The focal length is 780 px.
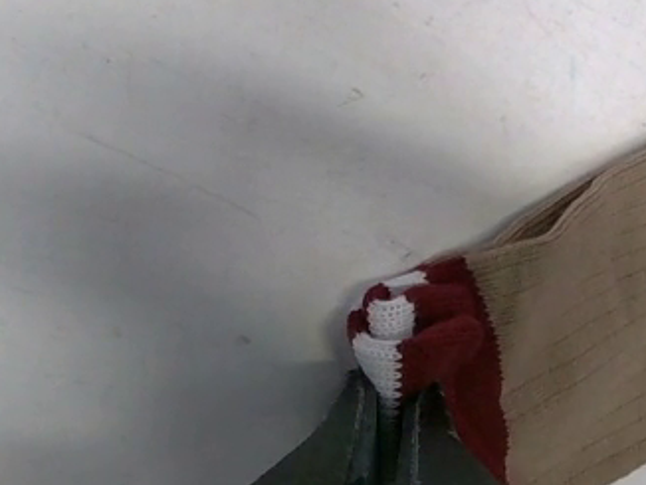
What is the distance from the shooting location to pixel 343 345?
0.154 m

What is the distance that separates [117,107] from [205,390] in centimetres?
5.2

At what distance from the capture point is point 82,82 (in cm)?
12.5

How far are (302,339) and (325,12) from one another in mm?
59

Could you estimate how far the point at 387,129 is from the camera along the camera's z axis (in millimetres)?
147

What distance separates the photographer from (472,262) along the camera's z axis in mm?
154

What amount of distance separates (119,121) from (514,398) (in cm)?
9.7

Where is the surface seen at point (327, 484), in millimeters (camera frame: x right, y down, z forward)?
(1, 28, 89)

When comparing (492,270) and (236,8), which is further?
(492,270)

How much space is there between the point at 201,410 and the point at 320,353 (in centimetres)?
2.5

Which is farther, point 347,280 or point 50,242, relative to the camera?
point 347,280

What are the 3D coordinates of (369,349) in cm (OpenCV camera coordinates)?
(0.8, 1.9, 13.6)

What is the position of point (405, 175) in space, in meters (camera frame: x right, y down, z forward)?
(0.016, -0.013, 0.150)

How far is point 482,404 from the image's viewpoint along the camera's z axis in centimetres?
15.7

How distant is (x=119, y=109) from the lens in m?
0.127

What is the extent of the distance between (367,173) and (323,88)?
0.018 metres

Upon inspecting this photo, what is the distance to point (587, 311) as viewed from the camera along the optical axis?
6.68 inches

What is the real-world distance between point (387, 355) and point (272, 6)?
2.42 inches

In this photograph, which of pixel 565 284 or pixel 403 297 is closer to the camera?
pixel 403 297

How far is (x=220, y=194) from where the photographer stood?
13.7cm

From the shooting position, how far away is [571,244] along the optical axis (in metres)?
0.164
